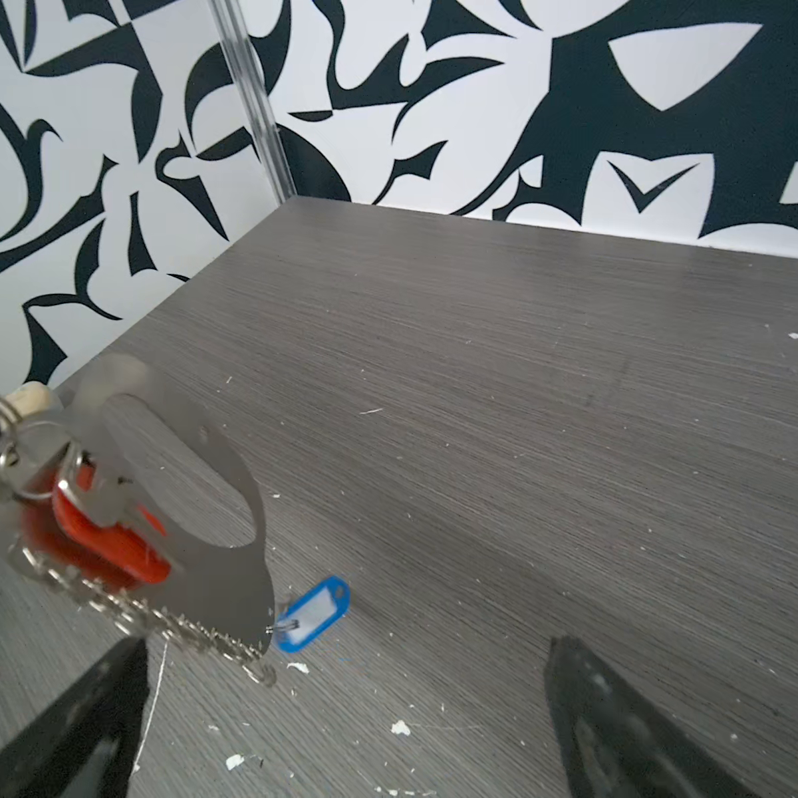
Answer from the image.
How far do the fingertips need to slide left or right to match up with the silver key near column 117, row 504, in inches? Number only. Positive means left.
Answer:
2.5
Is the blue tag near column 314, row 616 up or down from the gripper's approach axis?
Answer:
down
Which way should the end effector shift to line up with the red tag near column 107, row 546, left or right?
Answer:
left
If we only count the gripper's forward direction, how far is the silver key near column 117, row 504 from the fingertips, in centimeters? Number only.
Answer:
3.8
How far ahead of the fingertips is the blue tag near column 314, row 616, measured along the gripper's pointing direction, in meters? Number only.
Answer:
0.150
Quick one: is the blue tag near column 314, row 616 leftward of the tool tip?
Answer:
Yes.
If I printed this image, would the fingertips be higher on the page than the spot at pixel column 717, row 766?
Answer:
Yes.
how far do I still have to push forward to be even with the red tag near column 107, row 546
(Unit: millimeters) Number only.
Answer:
31
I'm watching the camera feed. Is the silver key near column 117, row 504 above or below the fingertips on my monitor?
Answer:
Above.
